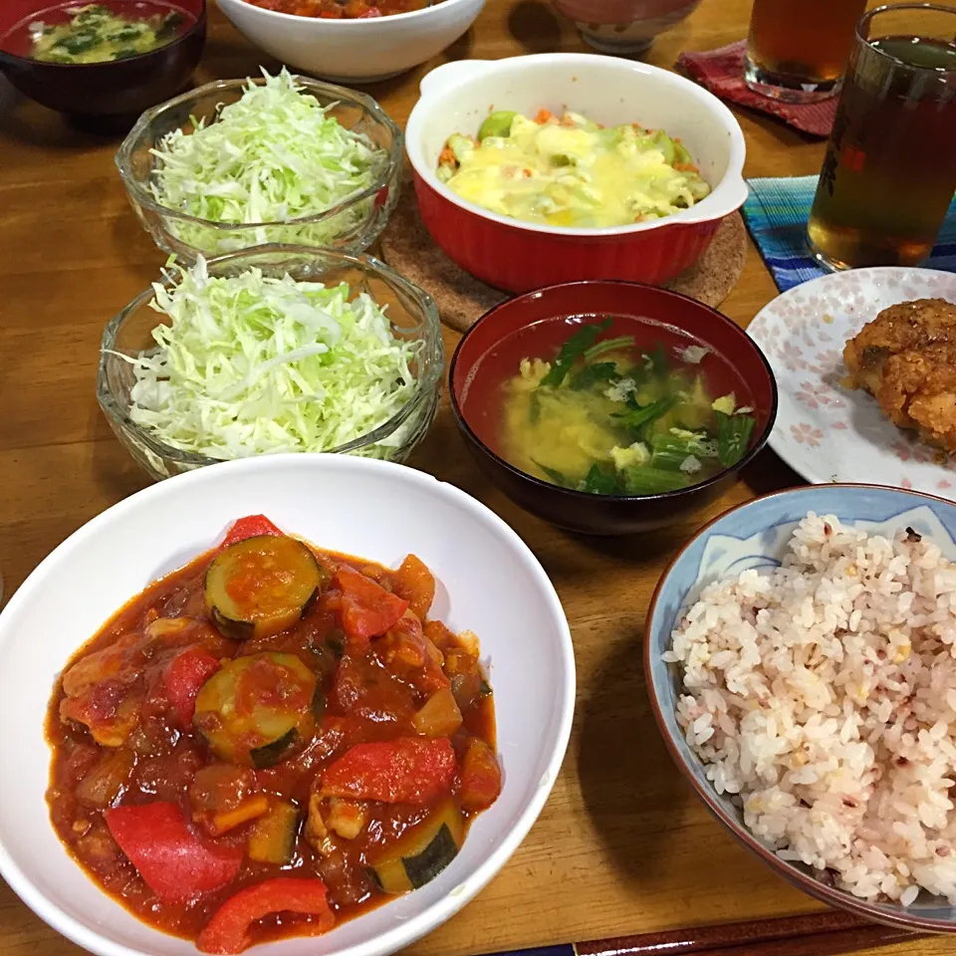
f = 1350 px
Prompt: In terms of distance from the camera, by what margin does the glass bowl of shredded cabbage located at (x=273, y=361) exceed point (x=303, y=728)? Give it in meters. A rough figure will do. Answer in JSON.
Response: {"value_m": 0.10}

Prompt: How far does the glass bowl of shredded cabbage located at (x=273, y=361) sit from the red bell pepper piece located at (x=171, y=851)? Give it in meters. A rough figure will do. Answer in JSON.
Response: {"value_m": 0.19}

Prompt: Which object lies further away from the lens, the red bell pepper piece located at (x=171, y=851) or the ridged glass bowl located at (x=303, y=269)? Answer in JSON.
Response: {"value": "ridged glass bowl"}

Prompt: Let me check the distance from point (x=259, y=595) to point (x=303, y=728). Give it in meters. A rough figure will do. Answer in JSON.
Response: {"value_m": 0.05}

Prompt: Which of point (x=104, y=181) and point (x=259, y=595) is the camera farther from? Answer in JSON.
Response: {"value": "point (x=104, y=181)"}

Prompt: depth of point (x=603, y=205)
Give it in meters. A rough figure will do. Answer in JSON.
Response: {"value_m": 0.61}

